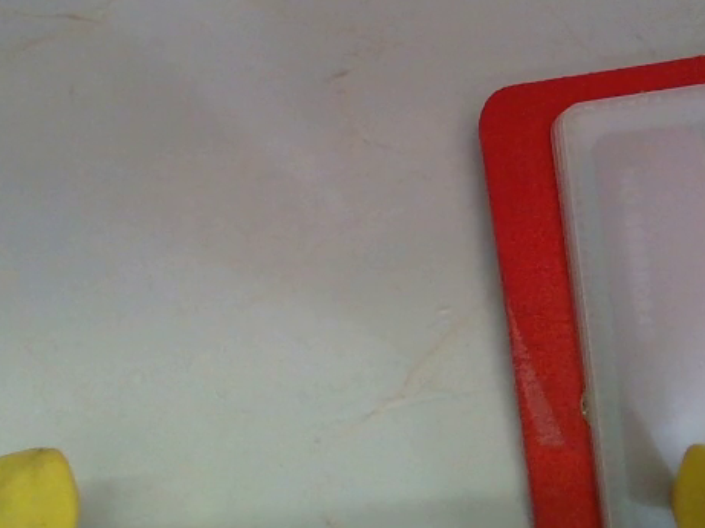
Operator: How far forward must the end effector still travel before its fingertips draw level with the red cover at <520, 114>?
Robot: 34 mm
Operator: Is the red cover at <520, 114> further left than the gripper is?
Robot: nope
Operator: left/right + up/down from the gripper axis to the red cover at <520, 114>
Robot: right by 25 mm and up by 49 mm
